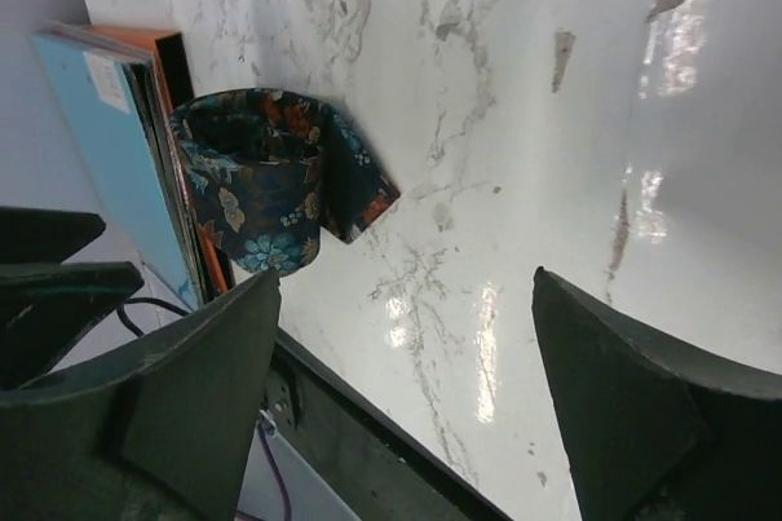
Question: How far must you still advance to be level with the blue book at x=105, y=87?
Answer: 26.5 cm

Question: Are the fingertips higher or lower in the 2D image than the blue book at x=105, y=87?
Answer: lower

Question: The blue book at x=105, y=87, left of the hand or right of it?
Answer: left

